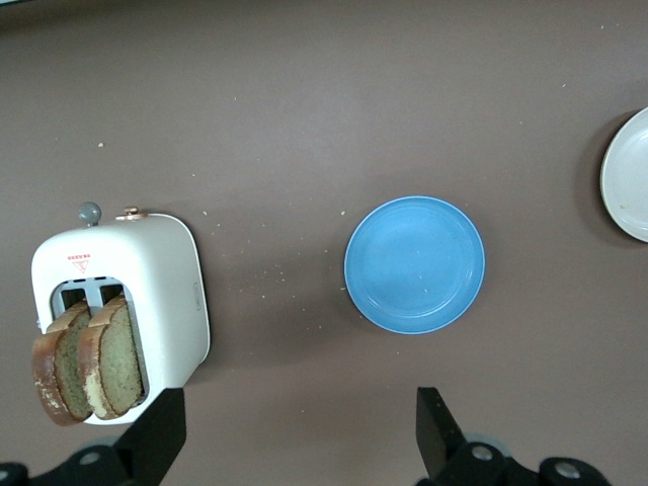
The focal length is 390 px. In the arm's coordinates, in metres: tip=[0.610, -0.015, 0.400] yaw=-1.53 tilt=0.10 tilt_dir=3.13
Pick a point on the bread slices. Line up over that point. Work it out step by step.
Bread slices: pixel (90, 360)
Spot straight below the gripper: (321, 237)
Gap right in the image ≈ -0.206 m
Gap up in the image ≈ -0.071 m
Image right, in the arm's axes = (cos(yaw), sin(yaw)) = (cos(-1.53), sin(-1.53)) = (0.041, -0.999)
Image up, in the arm's axes = (-sin(yaw), cos(yaw)) = (0.999, 0.041)
Move = gap right × image right + gap up × image up = -0.206 × (0.041, -0.999) + (-0.071) × (0.999, 0.041) = (-0.079, 0.203) m
New position = tip + move = (0.610, -0.015) + (-0.079, 0.203) = (0.531, 0.188) m
Length of the move = √((-0.079)² + 0.203²) = 0.218 m
Lined up to begin with (within 0.02 m)? 0.218 ≥ 0.02, so no
